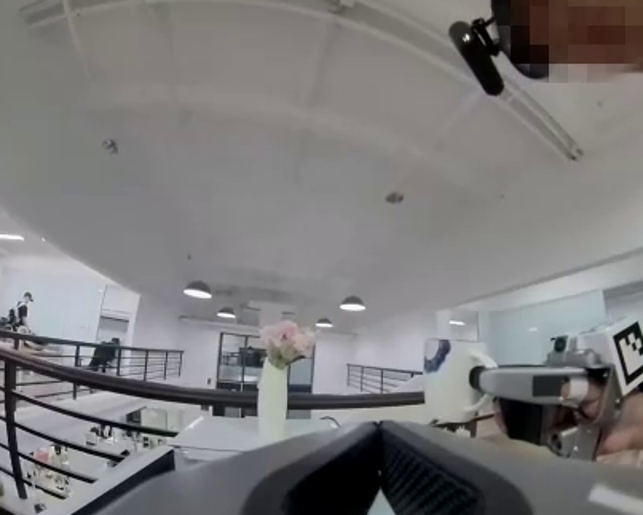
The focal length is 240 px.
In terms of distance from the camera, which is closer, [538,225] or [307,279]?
[538,225]

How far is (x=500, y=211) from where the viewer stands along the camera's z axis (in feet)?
9.607

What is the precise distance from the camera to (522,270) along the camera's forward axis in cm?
245.1

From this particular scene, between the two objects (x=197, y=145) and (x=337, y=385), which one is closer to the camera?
(x=197, y=145)

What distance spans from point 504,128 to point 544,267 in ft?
5.595

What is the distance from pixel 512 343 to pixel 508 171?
3411 millimetres

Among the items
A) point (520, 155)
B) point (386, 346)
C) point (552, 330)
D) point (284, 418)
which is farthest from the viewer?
point (386, 346)

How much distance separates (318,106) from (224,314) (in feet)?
20.183

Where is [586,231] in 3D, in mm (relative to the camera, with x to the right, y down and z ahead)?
(2781, -451, 1683)

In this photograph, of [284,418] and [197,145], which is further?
[197,145]

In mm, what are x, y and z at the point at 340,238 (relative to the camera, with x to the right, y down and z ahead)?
(361, -374, 4675)

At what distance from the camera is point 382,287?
19.781ft

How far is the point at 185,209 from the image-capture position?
419.4cm

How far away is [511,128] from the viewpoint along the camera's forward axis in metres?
2.070

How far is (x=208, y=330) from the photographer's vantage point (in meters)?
7.325

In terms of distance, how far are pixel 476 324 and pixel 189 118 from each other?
6120 millimetres

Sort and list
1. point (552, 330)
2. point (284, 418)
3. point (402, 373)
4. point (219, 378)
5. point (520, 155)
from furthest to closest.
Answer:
1. point (219, 378)
2. point (402, 373)
3. point (552, 330)
4. point (520, 155)
5. point (284, 418)

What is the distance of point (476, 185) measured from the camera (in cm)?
294.6

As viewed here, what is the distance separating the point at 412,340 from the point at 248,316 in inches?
197.94

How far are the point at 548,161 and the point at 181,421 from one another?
1075.5cm

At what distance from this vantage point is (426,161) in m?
2.841

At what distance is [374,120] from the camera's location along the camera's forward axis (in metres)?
2.509

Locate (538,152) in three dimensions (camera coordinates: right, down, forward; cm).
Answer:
(250.5, -144.1, 216.5)
